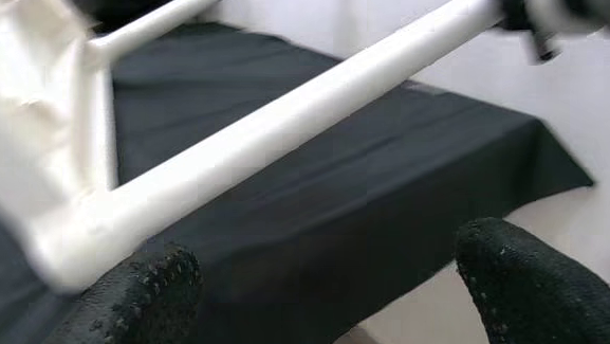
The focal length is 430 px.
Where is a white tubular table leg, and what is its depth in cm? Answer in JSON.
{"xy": [84, 245], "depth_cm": 22.9}
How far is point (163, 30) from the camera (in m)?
0.672
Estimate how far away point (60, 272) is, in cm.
22.3
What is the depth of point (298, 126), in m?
0.279
